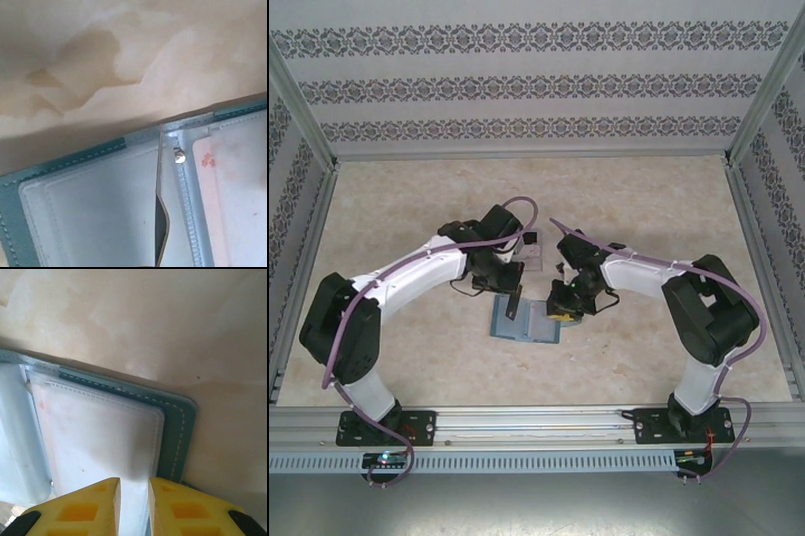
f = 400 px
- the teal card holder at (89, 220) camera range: 17.6 cm
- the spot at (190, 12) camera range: 16.9 cm
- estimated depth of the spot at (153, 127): 17.4 cm
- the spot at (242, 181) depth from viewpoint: 18.0 cm
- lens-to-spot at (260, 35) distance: 17.7 cm
